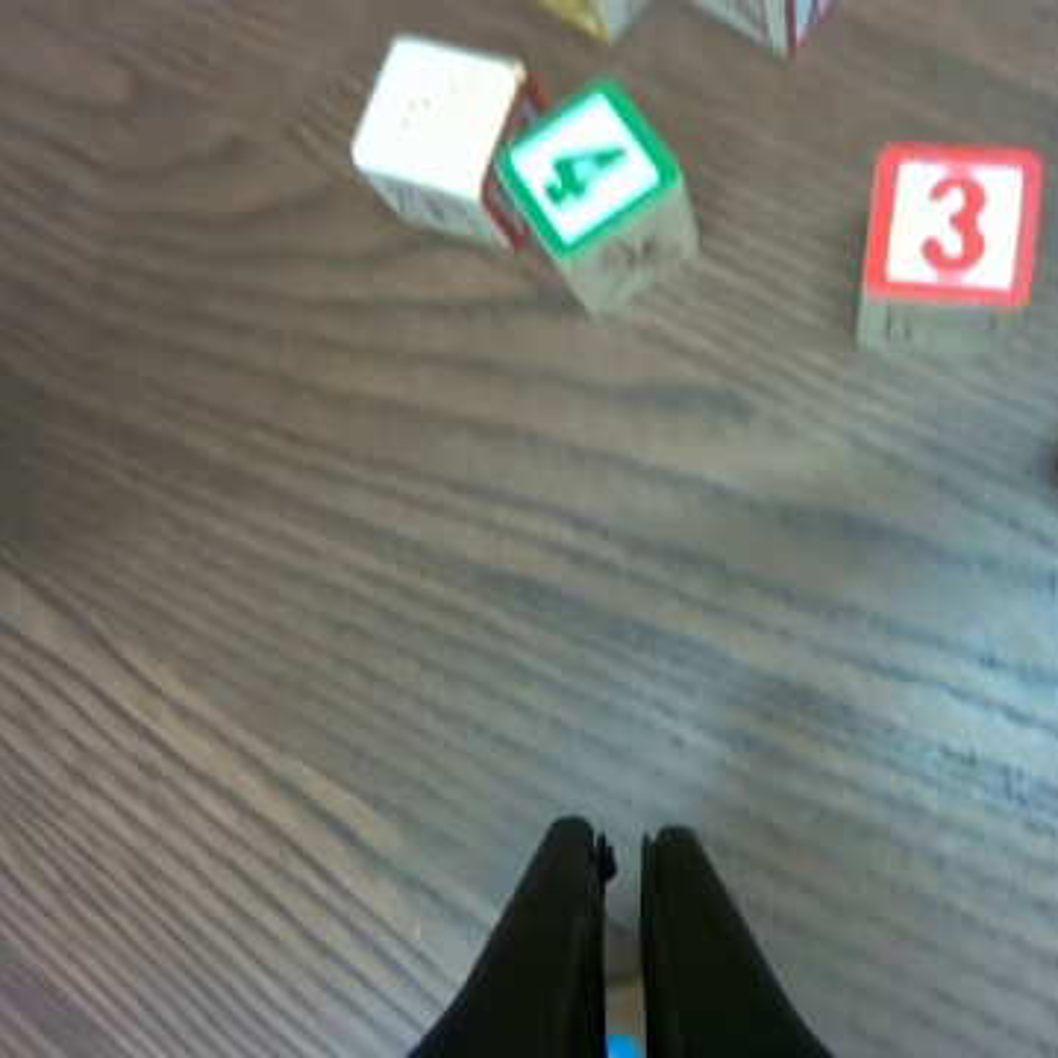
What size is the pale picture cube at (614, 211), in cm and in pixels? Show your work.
Physical size ~ 4.0 cm
Endpoints: (550, 116), (659, 276)
Size in the image = sqrt((659 - 550)**2 + (276 - 116)**2) = 194 px
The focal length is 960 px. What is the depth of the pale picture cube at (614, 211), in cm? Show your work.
Depth = focal length * physical size / size in the image = 960 * 4.0 / 194 = 19.8 cm
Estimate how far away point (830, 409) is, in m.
0.204
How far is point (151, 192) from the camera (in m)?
0.243
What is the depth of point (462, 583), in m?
0.212
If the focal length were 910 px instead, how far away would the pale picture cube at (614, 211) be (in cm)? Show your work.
Depth = focal length * physical size / size in the image = 910 * 4.0 / 194 = 18.8 cm
